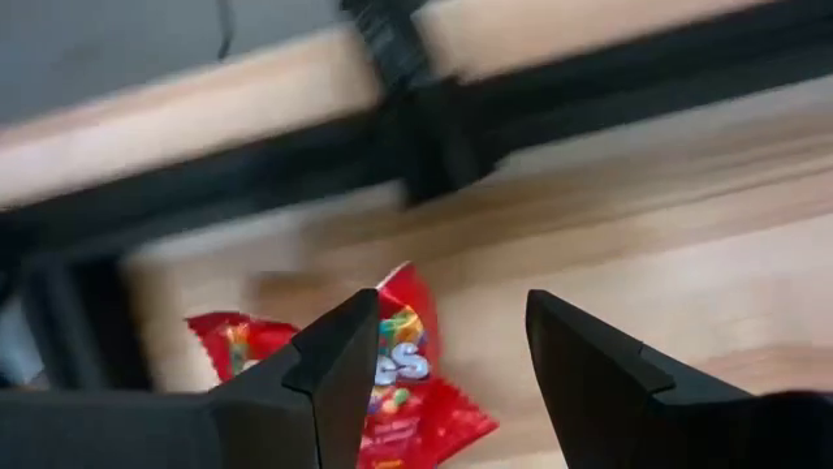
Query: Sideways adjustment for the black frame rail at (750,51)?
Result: 7 centimeters right
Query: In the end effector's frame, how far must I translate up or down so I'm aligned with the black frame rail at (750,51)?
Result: 6 centimeters up
